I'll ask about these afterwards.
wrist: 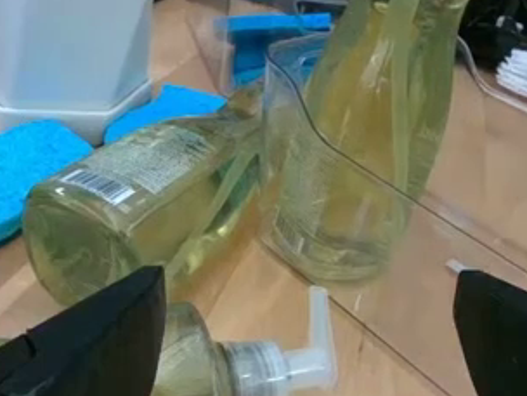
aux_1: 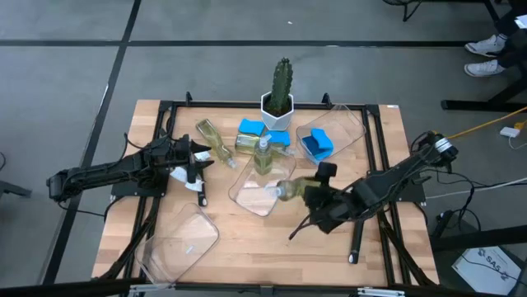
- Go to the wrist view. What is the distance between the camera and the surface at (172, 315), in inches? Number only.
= 7.8
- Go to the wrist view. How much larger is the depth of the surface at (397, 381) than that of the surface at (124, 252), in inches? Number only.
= 1.6
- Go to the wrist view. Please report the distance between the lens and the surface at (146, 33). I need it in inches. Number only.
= 14.9
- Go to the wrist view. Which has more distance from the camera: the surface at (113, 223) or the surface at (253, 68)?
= surface at (253, 68)
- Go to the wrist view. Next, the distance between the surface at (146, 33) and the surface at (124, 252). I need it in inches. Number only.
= 8.0
